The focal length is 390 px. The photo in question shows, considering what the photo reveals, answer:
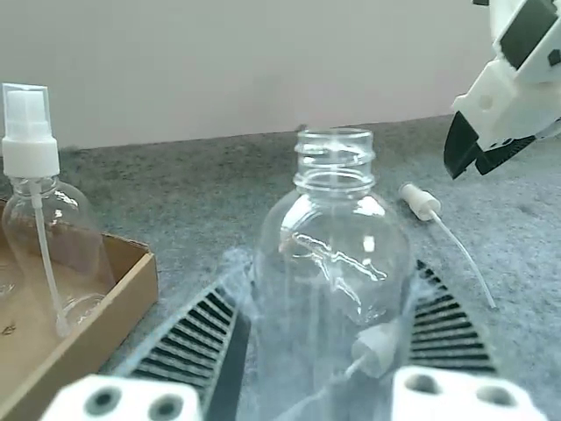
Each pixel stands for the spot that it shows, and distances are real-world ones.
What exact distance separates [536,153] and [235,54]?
385 mm

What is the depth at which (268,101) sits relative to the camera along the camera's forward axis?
455mm

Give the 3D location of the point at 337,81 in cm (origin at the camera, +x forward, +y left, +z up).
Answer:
(46.8, -6.7, 15.1)

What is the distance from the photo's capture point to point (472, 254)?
328 mm

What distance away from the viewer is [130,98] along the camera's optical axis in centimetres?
40.4

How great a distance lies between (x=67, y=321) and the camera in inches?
9.45

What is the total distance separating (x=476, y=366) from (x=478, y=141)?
204 millimetres

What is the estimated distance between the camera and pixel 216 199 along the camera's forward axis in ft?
1.202

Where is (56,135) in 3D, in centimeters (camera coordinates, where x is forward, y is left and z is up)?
(40.2, 22.6, 7.4)

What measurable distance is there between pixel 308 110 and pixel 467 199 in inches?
8.10

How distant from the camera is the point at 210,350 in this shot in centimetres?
9.5

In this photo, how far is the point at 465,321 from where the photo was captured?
0.093m

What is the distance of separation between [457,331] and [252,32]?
1.251 ft

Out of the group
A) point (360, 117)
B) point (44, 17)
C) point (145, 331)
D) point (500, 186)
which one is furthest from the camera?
point (360, 117)

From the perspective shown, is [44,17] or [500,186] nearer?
[44,17]

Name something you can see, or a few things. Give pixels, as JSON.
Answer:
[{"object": "bottle", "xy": [333, 263]}]

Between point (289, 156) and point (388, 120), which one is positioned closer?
point (289, 156)

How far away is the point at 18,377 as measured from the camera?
217 millimetres
